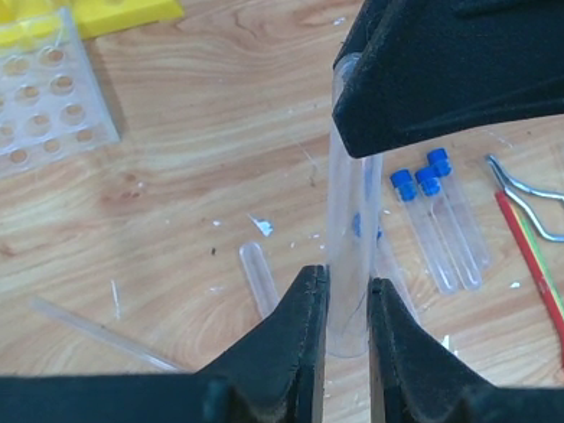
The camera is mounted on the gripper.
[request] Tell me the distance between point [5, 251] and point [517, 234]. Use cm.
[reply] 31.2cm
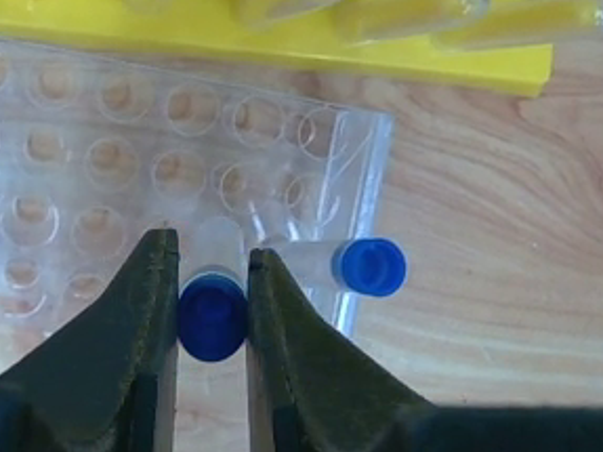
[request] Tell me the distance between point [396, 154] and point [490, 221]. Use cm.
[reply] 4.1cm
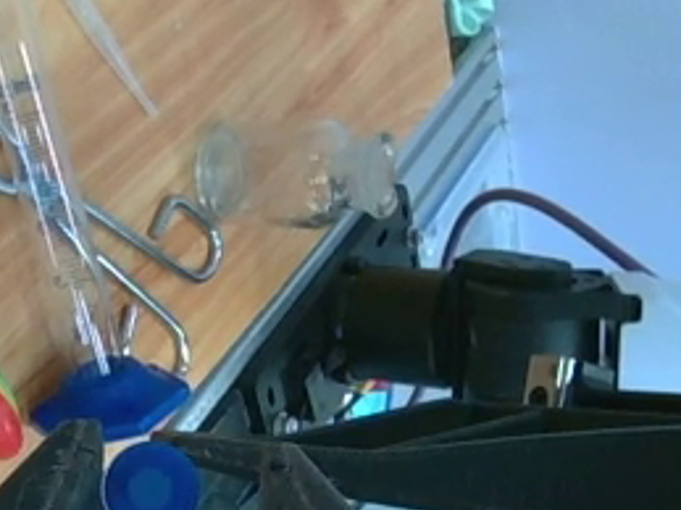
[request] Tell me the distance between point [193, 285] and point [316, 364]. Use cm.
[reply] 11.9cm
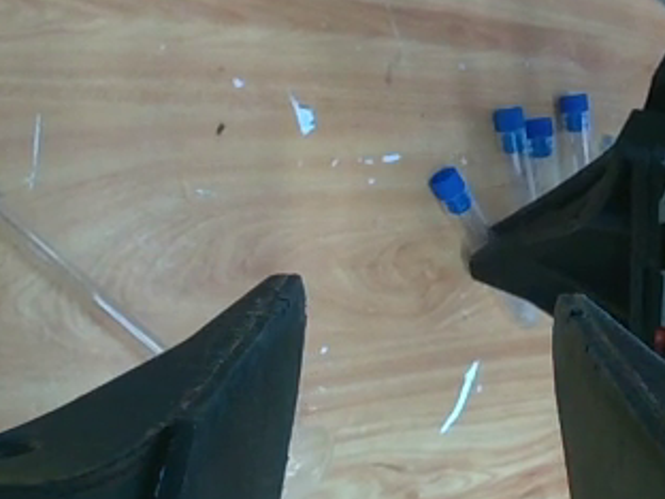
[request] Tell me the distance between point [182, 376] and point [37, 107]. Use cm.
[reply] 18.1cm
